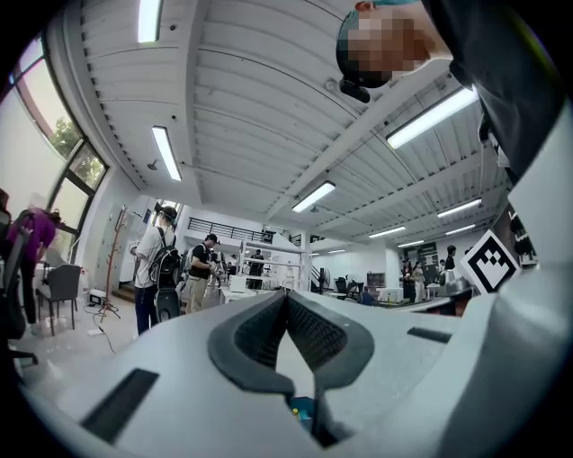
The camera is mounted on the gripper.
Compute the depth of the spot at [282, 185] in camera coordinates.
about 277 centimetres
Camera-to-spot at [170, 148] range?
about 133 centimetres
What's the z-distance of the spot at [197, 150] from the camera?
about 184 centimetres
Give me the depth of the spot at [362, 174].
about 220 centimetres
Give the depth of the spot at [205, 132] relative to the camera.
about 153 centimetres
